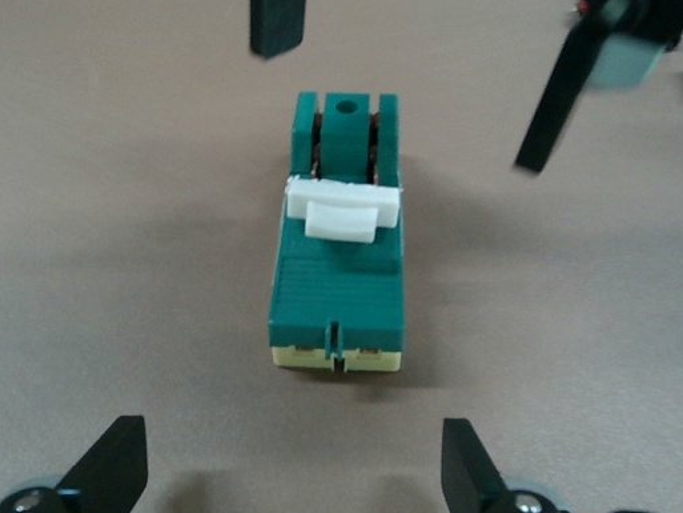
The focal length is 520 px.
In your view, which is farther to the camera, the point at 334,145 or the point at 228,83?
the point at 228,83

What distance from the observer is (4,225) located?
0.746 feet

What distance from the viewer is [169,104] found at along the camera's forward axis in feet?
0.940

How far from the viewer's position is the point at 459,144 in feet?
0.862

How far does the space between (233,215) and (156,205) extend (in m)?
0.037

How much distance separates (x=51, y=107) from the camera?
28.6 cm

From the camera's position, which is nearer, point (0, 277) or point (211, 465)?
point (211, 465)

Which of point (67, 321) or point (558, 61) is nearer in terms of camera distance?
point (558, 61)

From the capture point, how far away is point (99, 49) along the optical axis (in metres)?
0.326

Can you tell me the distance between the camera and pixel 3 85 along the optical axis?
30.0 cm

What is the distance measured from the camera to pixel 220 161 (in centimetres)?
25.5

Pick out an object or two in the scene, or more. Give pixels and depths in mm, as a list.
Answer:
- smooth white plastic lever [344, 207]: 172 mm
- load switch [337, 248]: 179 mm

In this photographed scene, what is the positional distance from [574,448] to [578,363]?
0.032m

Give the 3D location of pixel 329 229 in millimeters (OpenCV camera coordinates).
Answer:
(-4, -9, 166)

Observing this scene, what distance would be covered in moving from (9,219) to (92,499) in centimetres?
16.4

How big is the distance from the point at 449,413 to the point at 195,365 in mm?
90

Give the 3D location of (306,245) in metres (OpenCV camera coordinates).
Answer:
(-0.012, -0.004, 0.179)

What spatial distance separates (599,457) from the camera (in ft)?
0.536
